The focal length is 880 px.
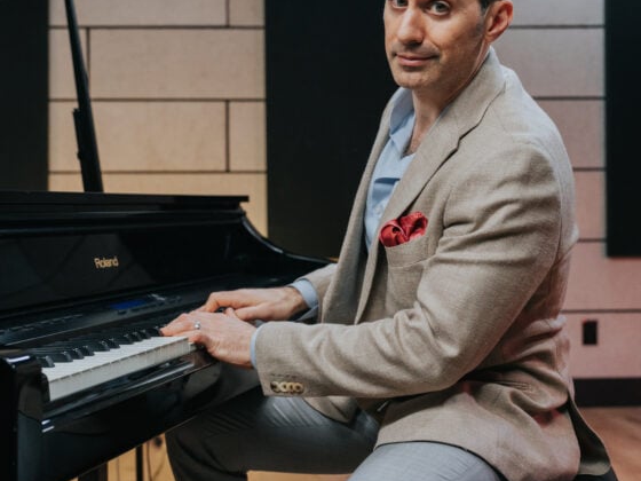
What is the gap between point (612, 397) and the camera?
4.25 meters

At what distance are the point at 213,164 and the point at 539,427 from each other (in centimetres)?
277

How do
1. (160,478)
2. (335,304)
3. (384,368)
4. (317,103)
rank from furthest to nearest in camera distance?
(317,103)
(160,478)
(335,304)
(384,368)

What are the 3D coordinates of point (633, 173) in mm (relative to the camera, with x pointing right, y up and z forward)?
(1460, 315, 4211)

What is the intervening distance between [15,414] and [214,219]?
1233 mm

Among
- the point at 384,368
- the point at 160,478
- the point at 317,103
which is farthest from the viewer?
the point at 317,103

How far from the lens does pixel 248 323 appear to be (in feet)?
5.30

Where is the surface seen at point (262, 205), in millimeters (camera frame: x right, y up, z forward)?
(-268, 161, 4024)

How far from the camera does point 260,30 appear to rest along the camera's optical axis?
3.96 meters

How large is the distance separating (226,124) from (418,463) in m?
2.85

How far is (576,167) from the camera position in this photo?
4243 millimetres

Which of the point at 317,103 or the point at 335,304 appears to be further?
the point at 317,103

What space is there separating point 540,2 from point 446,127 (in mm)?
2949

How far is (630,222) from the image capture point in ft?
13.8

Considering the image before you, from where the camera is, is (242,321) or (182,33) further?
(182,33)

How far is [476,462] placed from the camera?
1.32 m

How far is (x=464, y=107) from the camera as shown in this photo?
56.8 inches

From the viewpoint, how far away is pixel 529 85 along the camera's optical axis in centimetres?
414

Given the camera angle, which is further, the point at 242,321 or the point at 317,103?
the point at 317,103

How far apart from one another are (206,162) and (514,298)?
9.26 ft

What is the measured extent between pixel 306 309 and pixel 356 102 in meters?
2.31

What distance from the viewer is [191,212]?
6.68 feet

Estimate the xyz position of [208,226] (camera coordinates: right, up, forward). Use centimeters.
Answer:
(-27, 3, 211)
